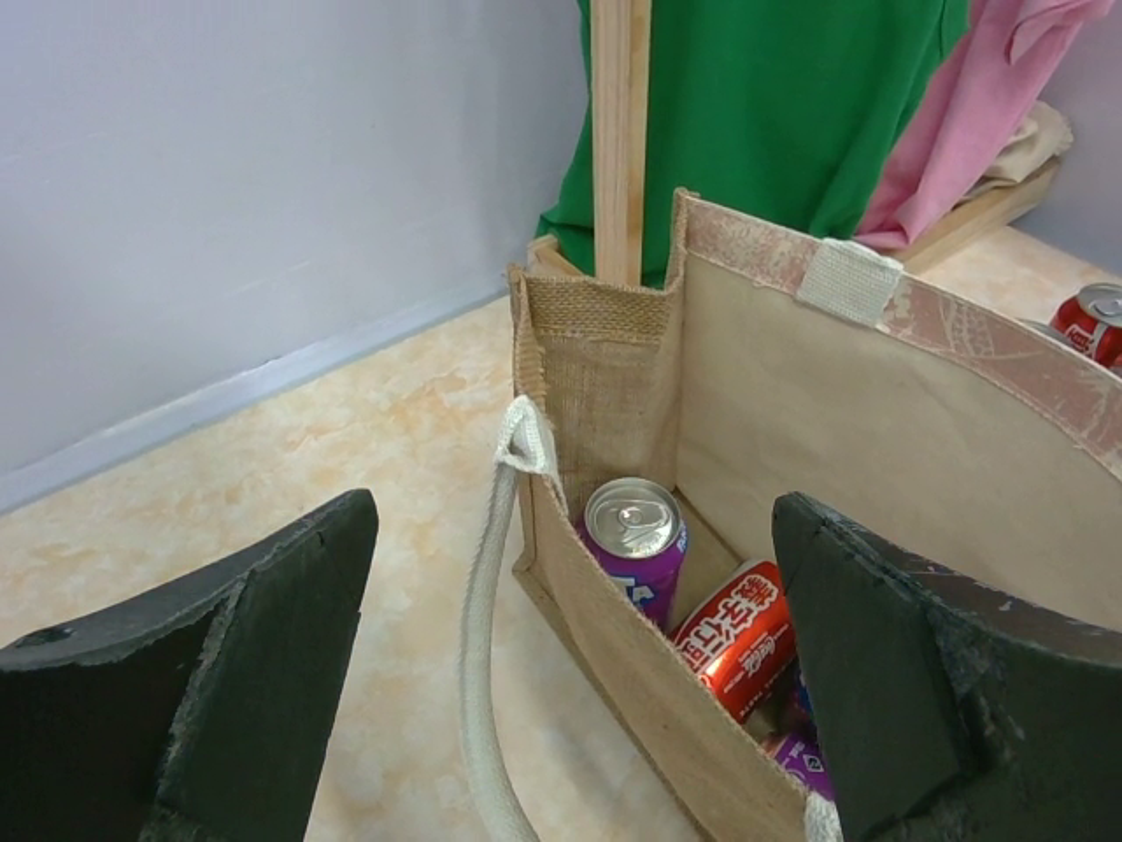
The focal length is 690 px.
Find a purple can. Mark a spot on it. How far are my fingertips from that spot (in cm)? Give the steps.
Where the fingertips would meet: pixel (574, 510), depth ≈ 14.9 cm
Purple can: pixel (635, 542), depth ≈ 37.4 cm
Forward = object depth - fingertip depth = 37.4 - 14.9 = 22.5 cm
Right of the fingertips ≈ 3.5 cm
Down from the fingertips ≈ 4.7 cm
Total distance = √(forward² + right² + down²) = √(22.5² + 3.5² + 4.7²) = 23.3 cm
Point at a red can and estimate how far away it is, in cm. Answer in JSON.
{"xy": [745, 637], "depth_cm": 38.6}
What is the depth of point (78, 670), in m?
0.06
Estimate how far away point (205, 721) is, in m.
0.08
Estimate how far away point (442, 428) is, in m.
0.59
